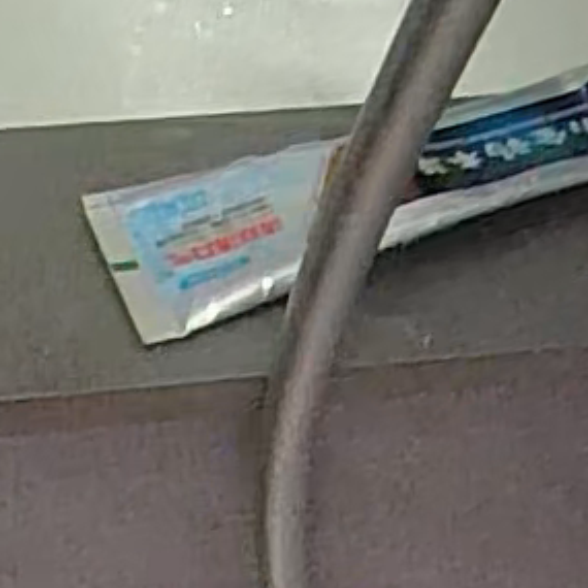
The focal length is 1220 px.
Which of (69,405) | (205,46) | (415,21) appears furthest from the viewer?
(205,46)

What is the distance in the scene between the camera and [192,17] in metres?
0.70

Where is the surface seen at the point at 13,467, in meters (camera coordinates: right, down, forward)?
(-0.070, 0.043, 0.300)

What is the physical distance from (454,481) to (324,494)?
0.04 meters

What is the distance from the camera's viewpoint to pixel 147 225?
1.043 feet

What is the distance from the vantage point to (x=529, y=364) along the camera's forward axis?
1.016ft

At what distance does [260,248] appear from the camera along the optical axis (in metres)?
0.31

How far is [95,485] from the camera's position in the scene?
12.41 inches

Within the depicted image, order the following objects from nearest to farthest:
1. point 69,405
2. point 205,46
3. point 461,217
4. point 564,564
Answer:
1. point 69,405
2. point 461,217
3. point 564,564
4. point 205,46

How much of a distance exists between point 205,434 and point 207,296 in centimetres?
3.5

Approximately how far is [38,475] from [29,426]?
1.02 inches

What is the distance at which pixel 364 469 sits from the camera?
341mm

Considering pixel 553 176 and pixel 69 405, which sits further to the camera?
pixel 553 176

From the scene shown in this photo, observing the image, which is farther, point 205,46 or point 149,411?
point 205,46

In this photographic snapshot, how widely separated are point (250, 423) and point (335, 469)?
0.142ft

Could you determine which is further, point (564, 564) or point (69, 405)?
point (564, 564)

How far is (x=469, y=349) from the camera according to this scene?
299 millimetres

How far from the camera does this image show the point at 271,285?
11.82 inches

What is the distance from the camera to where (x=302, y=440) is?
28.9 centimetres

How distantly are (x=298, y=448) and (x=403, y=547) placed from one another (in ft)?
0.33

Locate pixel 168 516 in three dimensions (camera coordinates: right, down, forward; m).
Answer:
(-0.035, 0.062, 0.338)

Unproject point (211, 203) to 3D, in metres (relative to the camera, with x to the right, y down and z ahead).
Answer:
(-0.022, -0.024, 0.323)
